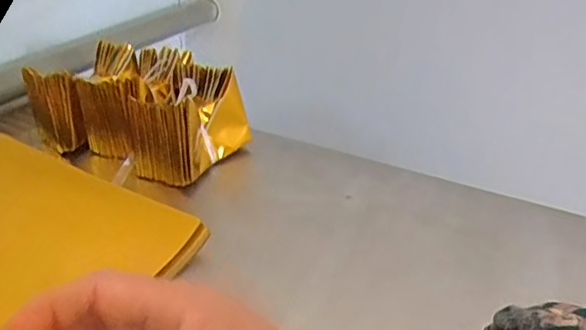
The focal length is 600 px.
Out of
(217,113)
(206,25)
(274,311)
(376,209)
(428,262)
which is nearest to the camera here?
(274,311)

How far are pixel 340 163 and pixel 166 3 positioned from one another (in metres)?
0.462

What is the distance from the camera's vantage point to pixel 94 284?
0.252m

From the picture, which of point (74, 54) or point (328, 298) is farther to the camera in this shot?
point (74, 54)

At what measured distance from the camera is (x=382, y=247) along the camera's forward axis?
455 mm

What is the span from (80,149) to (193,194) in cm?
13.1

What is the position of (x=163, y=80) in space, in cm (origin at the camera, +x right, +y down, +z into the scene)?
(-12.6, -8.2, 58.6)

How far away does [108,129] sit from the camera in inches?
21.54

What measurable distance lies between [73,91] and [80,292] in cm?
32.2

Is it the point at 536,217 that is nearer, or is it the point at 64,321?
the point at 64,321

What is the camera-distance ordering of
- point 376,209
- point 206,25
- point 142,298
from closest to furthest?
1. point 142,298
2. point 376,209
3. point 206,25

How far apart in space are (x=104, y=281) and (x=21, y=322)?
0.036m

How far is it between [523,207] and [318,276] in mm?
189

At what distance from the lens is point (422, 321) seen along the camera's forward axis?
393 mm

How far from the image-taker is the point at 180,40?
0.921 meters

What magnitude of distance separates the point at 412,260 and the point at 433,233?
3.9 cm

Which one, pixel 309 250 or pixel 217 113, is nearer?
pixel 309 250

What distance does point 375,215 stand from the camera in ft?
1.592

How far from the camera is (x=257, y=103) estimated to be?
960 millimetres

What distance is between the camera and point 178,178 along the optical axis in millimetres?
512

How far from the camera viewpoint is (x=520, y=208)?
1.619 feet

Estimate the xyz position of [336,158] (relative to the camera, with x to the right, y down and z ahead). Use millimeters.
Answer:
(41, -6, 566)

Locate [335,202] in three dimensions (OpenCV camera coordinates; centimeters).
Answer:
(3.6, 3.1, 50.3)
